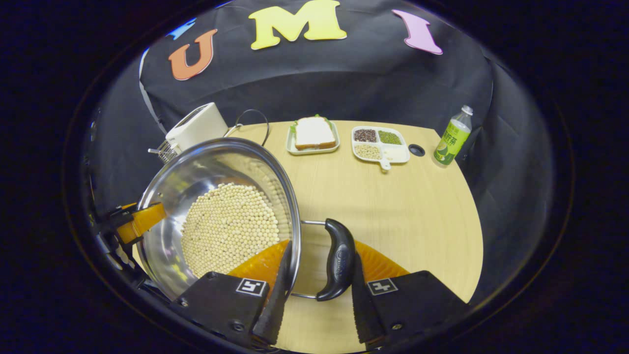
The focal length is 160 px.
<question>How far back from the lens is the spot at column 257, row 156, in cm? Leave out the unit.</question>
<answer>17.2</answer>
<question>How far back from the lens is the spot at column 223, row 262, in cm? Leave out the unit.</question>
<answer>15.6</answer>
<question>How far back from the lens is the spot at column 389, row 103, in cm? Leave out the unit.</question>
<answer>53.2</answer>
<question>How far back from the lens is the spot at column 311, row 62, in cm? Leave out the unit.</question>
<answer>42.6</answer>
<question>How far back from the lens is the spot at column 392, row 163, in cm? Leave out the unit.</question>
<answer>38.3</answer>
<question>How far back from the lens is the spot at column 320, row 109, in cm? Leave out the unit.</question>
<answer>60.2</answer>
